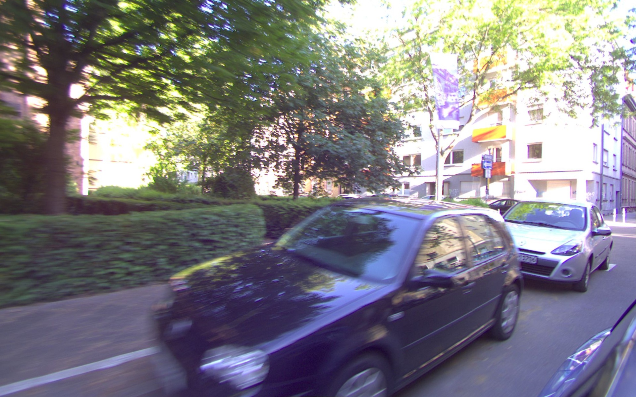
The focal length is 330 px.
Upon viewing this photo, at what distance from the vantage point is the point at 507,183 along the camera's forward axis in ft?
85.9

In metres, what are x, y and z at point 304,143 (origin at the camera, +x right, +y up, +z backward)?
(-0.31, 1.60, -10.73)

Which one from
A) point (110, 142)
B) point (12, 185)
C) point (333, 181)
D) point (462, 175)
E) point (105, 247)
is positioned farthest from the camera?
point (110, 142)

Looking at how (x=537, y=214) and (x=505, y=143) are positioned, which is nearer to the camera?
(x=537, y=214)

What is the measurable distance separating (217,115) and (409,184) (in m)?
31.5

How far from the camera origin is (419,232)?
13.3 ft

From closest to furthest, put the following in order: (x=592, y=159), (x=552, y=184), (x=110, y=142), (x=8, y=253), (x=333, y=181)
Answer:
(x=8, y=253) < (x=333, y=181) < (x=592, y=159) < (x=552, y=184) < (x=110, y=142)

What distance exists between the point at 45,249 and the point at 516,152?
29128 mm

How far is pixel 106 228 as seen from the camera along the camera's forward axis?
422 centimetres

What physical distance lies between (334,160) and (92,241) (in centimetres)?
770

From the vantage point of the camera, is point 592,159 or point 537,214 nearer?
point 537,214

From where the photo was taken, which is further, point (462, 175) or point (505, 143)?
point (462, 175)

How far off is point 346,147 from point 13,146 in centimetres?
866

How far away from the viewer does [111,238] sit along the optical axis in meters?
4.26

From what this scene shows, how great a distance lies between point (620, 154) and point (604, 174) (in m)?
8.46

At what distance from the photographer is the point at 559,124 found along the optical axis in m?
23.5

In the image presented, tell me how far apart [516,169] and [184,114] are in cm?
2595

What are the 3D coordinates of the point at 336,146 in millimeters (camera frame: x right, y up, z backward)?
(758, 1537, -10876)

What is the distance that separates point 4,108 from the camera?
24.4 feet

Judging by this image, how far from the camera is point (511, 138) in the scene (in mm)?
25917

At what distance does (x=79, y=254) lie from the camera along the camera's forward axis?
407 cm

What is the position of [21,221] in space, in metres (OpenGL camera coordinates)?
(-3.36, -0.30, -3.79)

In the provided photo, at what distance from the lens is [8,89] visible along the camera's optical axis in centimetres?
699
